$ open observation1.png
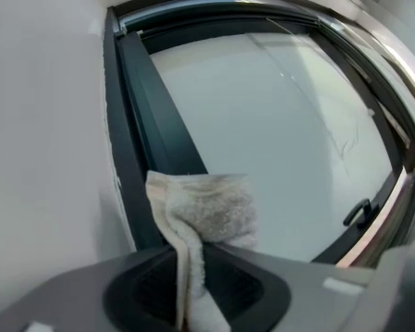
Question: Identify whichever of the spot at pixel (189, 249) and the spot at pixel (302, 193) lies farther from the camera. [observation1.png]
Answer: the spot at pixel (302, 193)

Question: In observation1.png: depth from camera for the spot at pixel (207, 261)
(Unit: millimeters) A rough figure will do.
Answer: 88 millimetres

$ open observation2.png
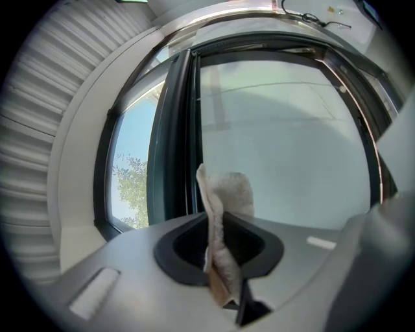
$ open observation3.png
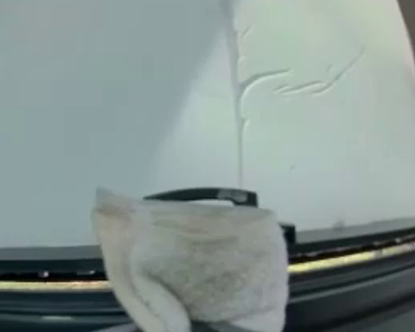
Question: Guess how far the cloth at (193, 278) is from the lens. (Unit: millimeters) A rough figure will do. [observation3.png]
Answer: 99 millimetres

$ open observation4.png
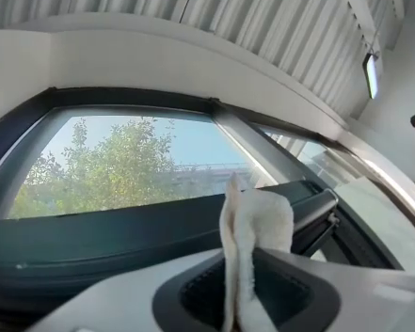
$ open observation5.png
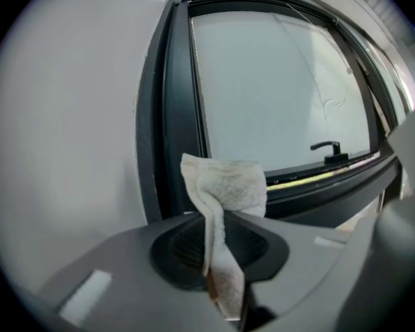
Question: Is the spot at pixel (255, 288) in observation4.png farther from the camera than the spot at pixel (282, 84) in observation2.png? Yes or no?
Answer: no

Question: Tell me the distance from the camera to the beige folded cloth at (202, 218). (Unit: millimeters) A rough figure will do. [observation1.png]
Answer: 100 millimetres

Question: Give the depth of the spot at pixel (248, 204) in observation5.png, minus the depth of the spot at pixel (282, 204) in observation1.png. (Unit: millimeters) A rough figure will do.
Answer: -132 millimetres

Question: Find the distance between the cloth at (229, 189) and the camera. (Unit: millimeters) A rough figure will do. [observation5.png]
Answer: 106 millimetres

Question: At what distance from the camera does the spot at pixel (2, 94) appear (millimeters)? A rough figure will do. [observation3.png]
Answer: 207 millimetres

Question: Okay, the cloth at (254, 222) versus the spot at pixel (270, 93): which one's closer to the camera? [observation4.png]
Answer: the cloth at (254, 222)

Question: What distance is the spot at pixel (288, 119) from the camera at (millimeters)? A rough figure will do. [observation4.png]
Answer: 1334 millimetres

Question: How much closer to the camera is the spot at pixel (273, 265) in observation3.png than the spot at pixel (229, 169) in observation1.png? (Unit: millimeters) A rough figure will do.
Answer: 136 millimetres

